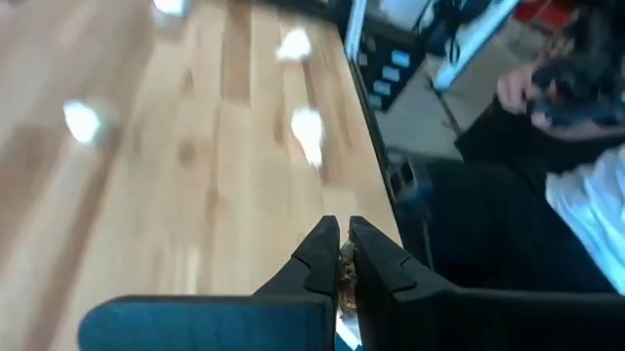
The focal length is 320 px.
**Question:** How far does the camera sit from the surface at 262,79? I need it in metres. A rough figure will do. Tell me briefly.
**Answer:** The surface at 262,79 sits 0.47 m from the camera.

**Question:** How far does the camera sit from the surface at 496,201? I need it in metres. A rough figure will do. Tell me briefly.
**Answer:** The surface at 496,201 sits 0.52 m from the camera.

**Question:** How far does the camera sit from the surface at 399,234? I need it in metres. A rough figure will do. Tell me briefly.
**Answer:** The surface at 399,234 sits 0.38 m from the camera.

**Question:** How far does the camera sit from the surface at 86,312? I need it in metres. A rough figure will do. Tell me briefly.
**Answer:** The surface at 86,312 sits 0.23 m from the camera.

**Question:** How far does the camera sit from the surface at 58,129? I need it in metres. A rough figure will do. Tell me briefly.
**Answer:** The surface at 58,129 sits 0.31 m from the camera.

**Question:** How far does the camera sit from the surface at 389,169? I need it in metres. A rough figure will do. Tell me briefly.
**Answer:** The surface at 389,169 sits 0.43 m from the camera.

